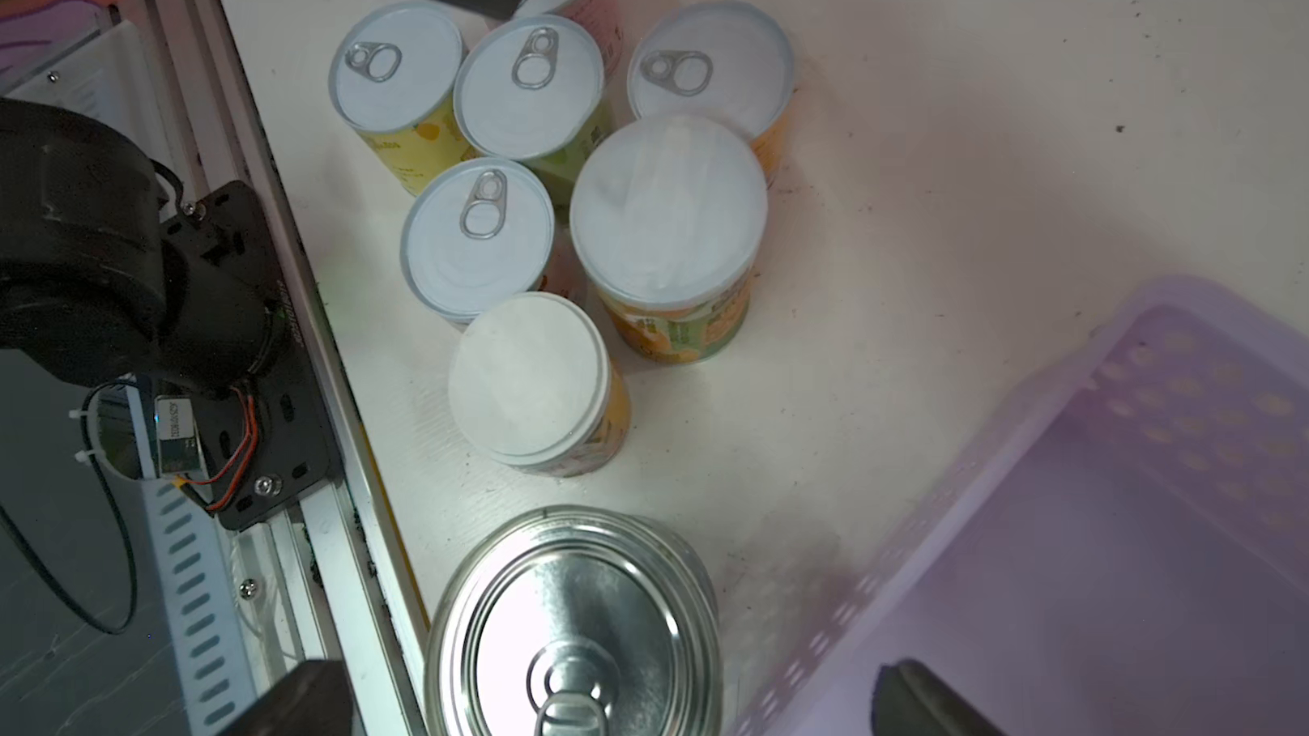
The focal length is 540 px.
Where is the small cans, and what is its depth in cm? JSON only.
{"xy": [528, 89], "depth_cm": 26.3}
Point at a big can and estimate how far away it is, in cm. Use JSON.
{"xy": [574, 682], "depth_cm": 16.3}
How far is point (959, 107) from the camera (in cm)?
28.8
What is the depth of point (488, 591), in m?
0.175
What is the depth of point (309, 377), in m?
0.307
